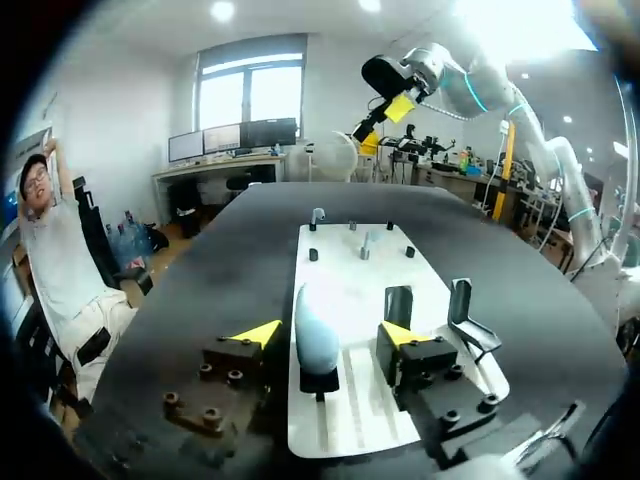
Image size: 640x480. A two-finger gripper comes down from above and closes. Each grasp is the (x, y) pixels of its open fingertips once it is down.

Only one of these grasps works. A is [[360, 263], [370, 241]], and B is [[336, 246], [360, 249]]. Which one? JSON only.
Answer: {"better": "A", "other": "misses"}

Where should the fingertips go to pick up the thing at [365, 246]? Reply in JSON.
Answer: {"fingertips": [[352, 250], [377, 252]]}

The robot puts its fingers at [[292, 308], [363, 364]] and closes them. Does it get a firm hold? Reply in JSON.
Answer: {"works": true}

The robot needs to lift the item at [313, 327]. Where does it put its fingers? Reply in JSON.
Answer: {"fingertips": [[280, 348], [357, 347]]}

